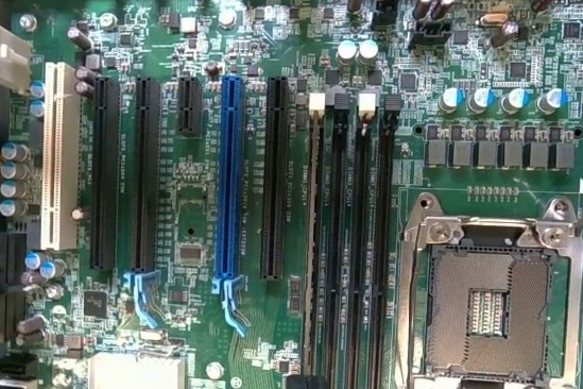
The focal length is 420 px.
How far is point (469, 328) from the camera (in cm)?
18.4
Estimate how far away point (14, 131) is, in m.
0.21
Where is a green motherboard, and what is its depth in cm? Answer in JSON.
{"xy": [190, 215], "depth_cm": 19.9}
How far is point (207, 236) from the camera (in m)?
0.20
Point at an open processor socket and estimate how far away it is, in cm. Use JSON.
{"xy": [486, 301], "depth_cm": 18.3}
